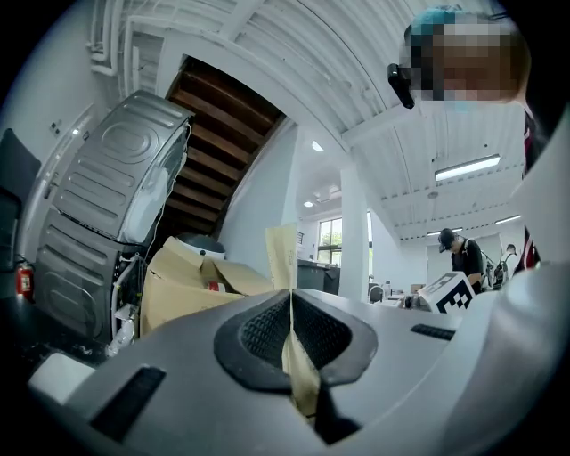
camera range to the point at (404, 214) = 112 inches
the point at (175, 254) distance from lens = 25 inches
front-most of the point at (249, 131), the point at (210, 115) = the point at (210, 115)
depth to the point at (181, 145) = 27 inches
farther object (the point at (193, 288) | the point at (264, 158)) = the point at (264, 158)
